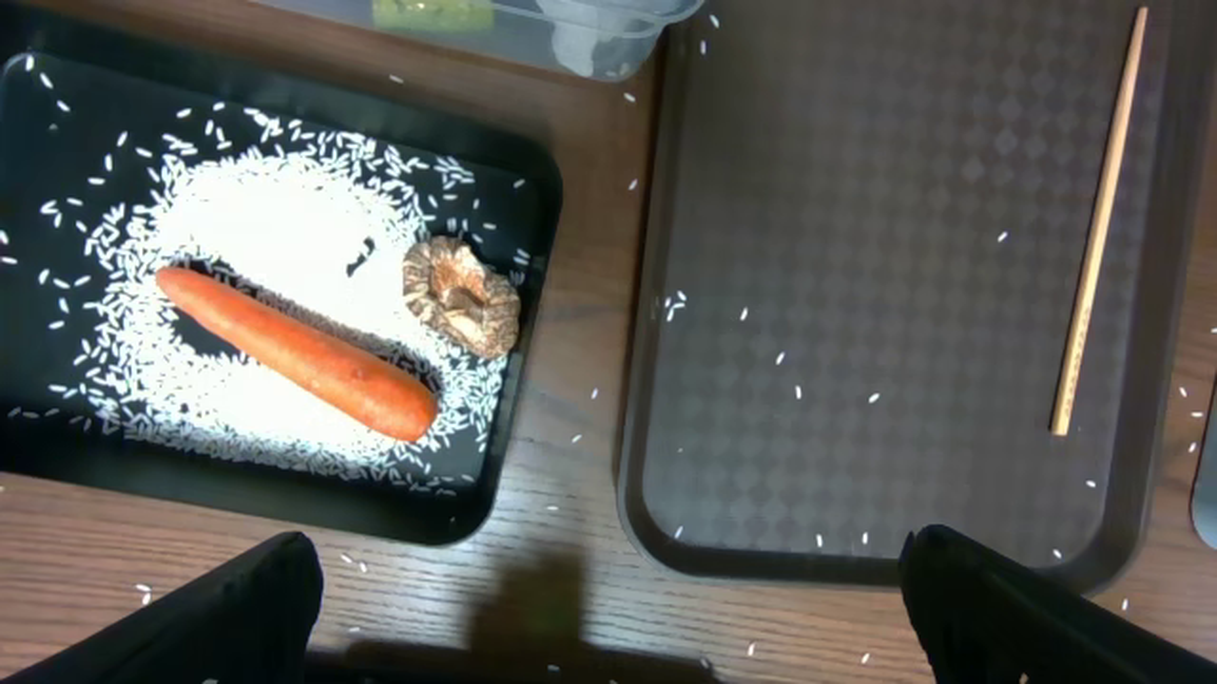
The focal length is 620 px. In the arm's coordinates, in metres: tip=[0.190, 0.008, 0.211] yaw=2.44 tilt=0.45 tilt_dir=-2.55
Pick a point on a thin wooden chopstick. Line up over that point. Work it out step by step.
Thin wooden chopstick: pixel (1109, 181)
Going straight down, the gripper lands at: (554, 396)
Offset right in the image: about 0.305 m
Offset up in the image: about 0.121 m
Image right, in the arm's axes = (cos(yaw), sin(yaw)) = (cos(2.44), sin(2.44)) = (-0.764, 0.645)
Image up, in the arm's axes = (-sin(yaw), cos(yaw)) = (-0.645, -0.764)
Move = offset right * image right + offset up * image up = 0.305 * (-0.764, 0.645) + 0.121 * (-0.645, -0.764) = (-0.311, 0.104) m
Goal = tip + move = (0.190, 0.008) + (-0.311, 0.104) = (-0.121, 0.112) m
Length of the move = sqrt((-0.311)^2 + 0.104^2) = 0.328 m
Lined up to begin with (within 0.02 m)? 0.328 >= 0.02, so no
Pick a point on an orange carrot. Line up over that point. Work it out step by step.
Orange carrot: pixel (356, 382)
Going straight down, the gripper lands at: (554, 396)
Offset right in the image: about -0.089 m
Offset up in the image: about 0.010 m
Image right, in the arm's axes = (cos(yaw), sin(yaw)) = (cos(2.44), sin(2.44)) = (-0.764, 0.645)
Image up, in the arm's axes = (-sin(yaw), cos(yaw)) = (-0.645, -0.764)
Move = offset right * image right + offset up * image up = -0.089 * (-0.764, 0.645) + 0.010 * (-0.645, -0.764) = (0.062, -0.065) m
Goal = tip + move = (0.190, 0.008) + (0.062, -0.065) = (0.252, -0.057) m
Length of the move = sqrt(0.062^2 + (-0.065)^2) = 0.090 m
Lined up to begin with (within 0.02 m)? 0.090 >= 0.02, so no
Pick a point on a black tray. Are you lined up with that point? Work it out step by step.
Black tray: pixel (158, 76)
Going straight down, the gripper lands at: (554, 396)
Offset right in the image: about -0.183 m
Offset up in the image: about 0.149 m
Image right, in the arm's axes = (cos(yaw), sin(yaw)) = (cos(2.44), sin(2.44)) = (-0.764, 0.645)
Image up, in the arm's axes = (-sin(yaw), cos(yaw)) = (-0.645, -0.764)
Move = offset right * image right + offset up * image up = -0.183 * (-0.764, 0.645) + 0.149 * (-0.645, -0.764) = (0.044, -0.232) m
Goal = tip + move = (0.190, 0.008) + (0.044, -0.232) = (0.234, -0.224) m
Length of the move = sqrt(0.044^2 + (-0.232)^2) = 0.236 m
Lined up (within 0.02 m)? 0.236 >= 0.02, so no
